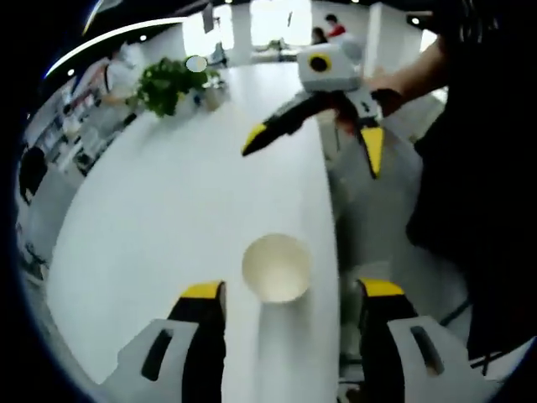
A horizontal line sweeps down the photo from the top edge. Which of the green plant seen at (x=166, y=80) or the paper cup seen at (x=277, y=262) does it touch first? The green plant.
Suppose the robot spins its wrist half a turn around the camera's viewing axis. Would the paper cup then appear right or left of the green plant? Left.
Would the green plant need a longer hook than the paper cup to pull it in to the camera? Yes.
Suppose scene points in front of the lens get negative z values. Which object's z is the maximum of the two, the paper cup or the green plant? The paper cup.
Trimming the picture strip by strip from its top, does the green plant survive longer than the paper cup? No.
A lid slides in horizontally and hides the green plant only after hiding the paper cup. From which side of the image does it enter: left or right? Right.
